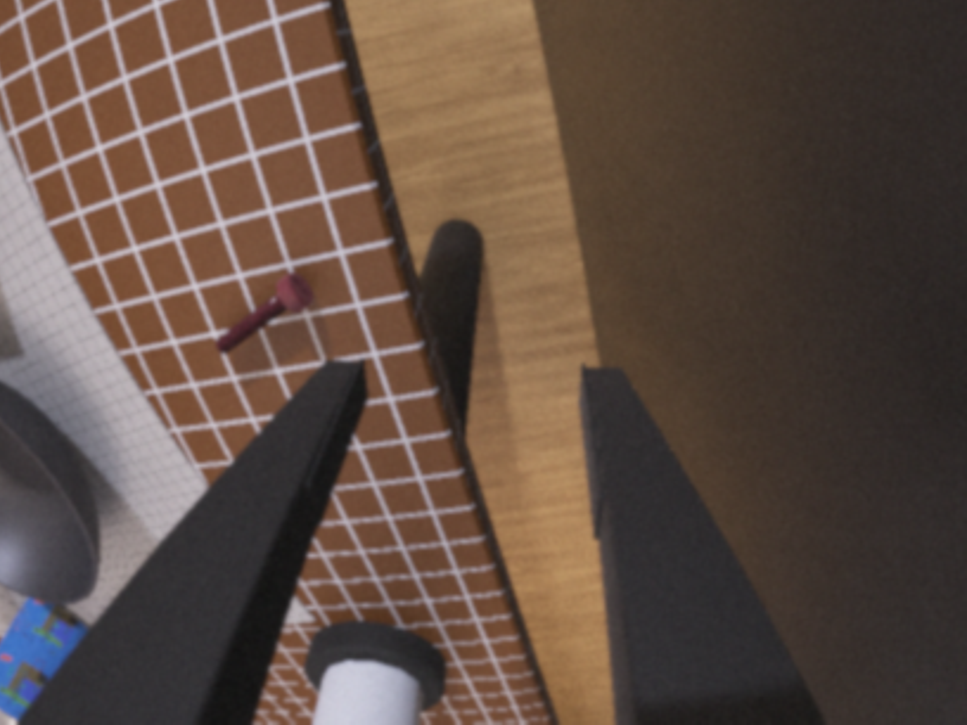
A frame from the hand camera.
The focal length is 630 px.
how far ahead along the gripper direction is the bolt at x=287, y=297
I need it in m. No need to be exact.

0.10

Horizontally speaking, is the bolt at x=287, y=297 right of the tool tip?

no

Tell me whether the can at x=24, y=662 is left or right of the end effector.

left

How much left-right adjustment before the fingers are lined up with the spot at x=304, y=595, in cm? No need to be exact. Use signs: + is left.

11

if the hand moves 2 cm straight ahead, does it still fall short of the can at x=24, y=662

yes

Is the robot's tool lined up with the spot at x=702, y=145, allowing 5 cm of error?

no

